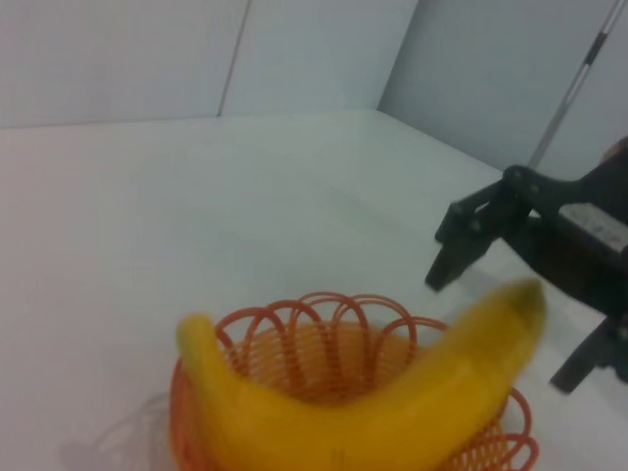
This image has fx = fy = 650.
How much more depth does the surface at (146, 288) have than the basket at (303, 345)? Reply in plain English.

6.3 cm more distance.

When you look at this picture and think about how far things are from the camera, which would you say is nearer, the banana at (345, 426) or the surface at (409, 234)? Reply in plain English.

Should be the banana at (345, 426).

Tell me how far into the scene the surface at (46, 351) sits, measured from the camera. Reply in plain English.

About 30.0 cm from the camera.

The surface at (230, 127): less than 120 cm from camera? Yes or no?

Yes

